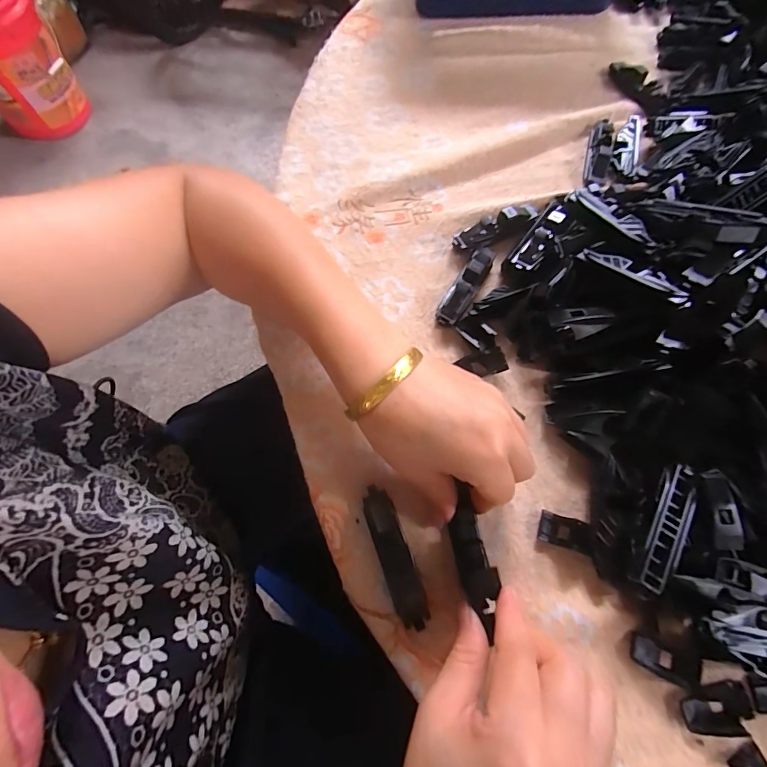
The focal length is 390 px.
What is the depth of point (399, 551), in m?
0.232
